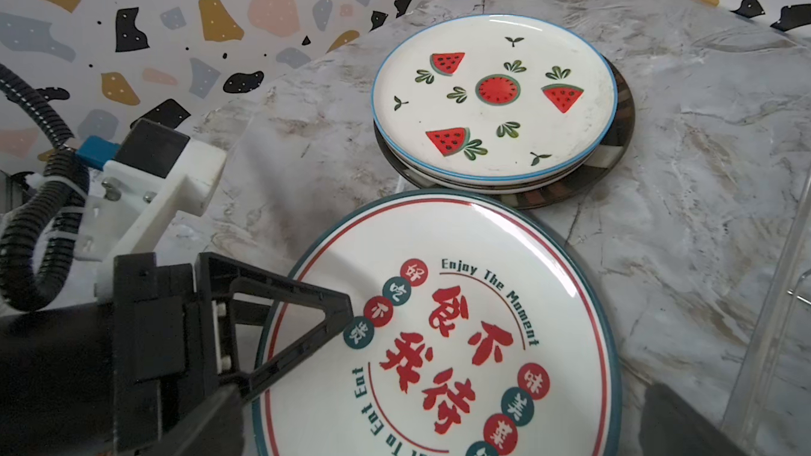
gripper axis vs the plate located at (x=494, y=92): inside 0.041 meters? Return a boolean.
False
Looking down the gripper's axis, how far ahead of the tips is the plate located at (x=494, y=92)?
290 millimeters.
